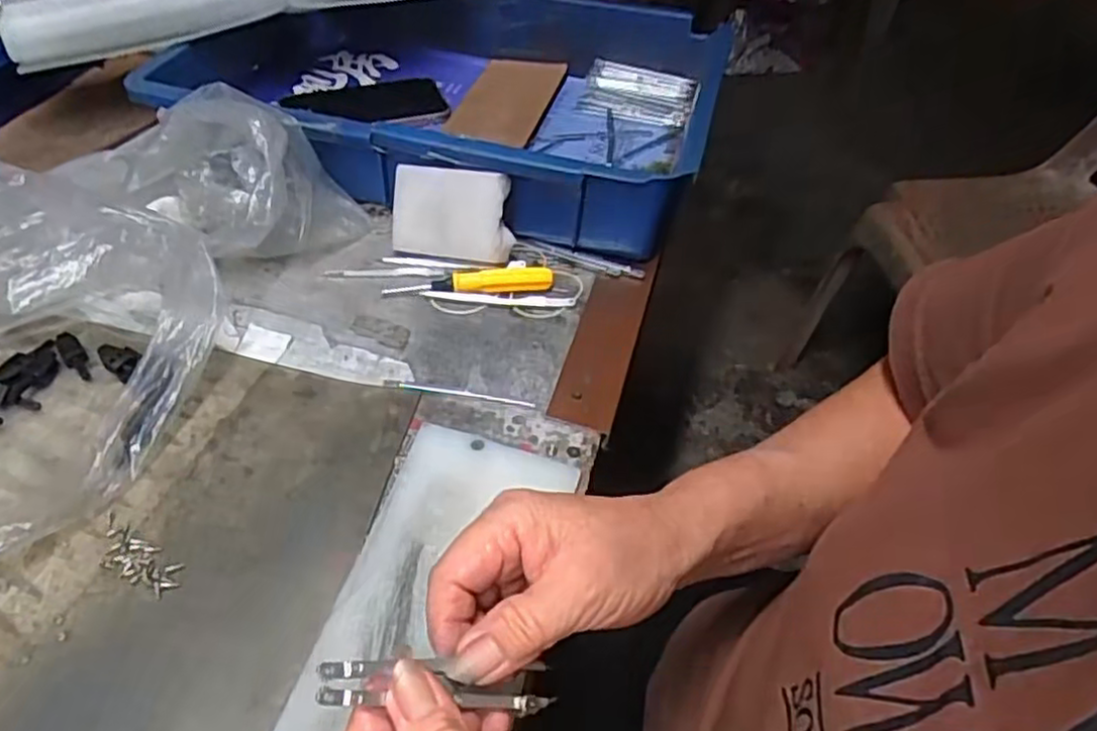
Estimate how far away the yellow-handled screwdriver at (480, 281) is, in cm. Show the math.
Edge pixels: (385, 291), (554, 282)
Real size across the view ≈ 11.8 cm
Size in pixels = sqrt((554 - 385)^2 + (291 - 282)^2) = 169 px
Focal length ≈ 720 px
Distance = focal length * real size / size in pixels = 720 * 11.8 / 169 = 50.3 cm
